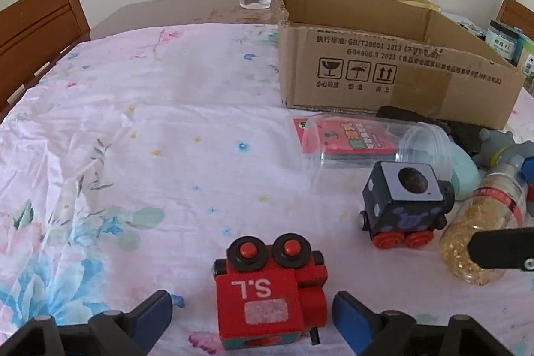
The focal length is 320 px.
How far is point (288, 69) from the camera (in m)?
0.237
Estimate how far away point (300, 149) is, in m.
0.233
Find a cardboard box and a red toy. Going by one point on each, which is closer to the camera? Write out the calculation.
Cardboard box: at (352, 51), depth: about 21.8 cm
Red toy: at (269, 289), depth: about 13.2 cm
Comparison: 13.2 < 21.8
Closer: red toy
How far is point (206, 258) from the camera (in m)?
0.176
